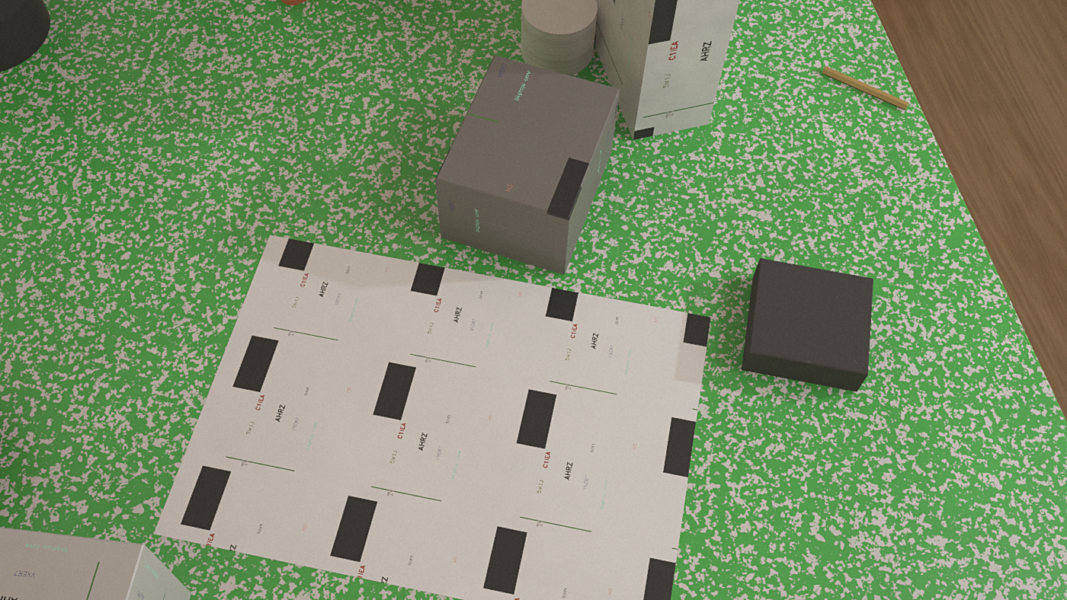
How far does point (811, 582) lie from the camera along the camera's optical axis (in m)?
0.623

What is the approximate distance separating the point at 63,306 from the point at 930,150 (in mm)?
599

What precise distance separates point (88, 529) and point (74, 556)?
107mm

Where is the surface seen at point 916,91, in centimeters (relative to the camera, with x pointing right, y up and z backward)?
(62.9, 34.3, -179.9)

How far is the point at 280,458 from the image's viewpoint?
0.654 metres

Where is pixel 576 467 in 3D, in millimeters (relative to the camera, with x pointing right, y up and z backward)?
(26, -100, -655)

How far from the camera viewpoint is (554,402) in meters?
0.676

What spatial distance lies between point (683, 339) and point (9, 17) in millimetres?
521

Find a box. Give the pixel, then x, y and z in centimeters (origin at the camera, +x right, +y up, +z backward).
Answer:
(809, 325), at (17.0, -1.6, -67.7)

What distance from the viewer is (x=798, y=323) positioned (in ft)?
2.222

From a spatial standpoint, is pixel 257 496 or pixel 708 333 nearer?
pixel 257 496

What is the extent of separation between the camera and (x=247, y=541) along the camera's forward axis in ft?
2.061

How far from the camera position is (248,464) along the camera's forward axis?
0.652m

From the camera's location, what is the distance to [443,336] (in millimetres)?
697

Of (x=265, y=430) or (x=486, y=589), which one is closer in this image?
(x=486, y=589)

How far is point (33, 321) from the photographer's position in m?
0.697

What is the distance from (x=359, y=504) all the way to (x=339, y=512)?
1.2cm
